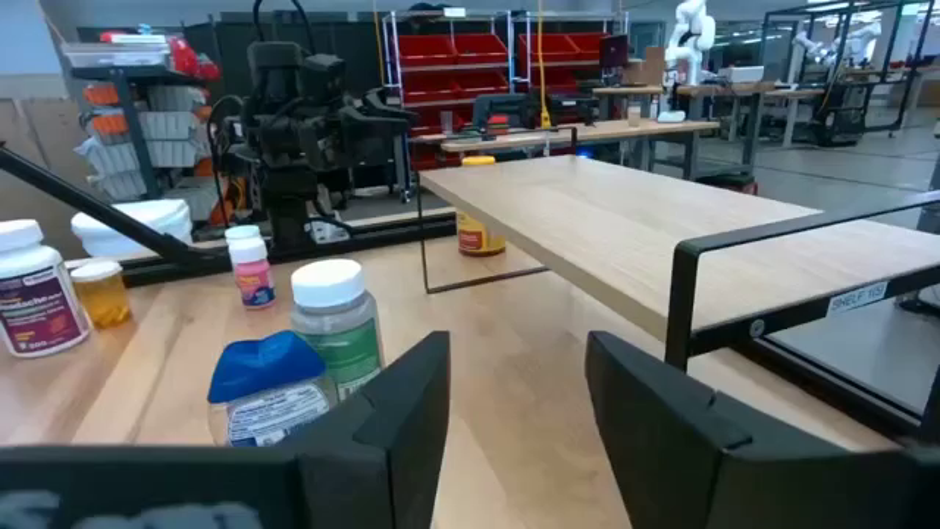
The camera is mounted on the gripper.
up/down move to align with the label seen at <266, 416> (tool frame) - down by 120 mm
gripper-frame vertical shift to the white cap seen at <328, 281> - down by 67 mm
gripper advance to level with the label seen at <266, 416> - 128 mm
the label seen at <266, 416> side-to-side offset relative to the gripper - left by 129 mm
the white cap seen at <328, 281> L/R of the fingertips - left
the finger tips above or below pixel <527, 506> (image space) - above
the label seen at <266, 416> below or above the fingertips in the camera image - below
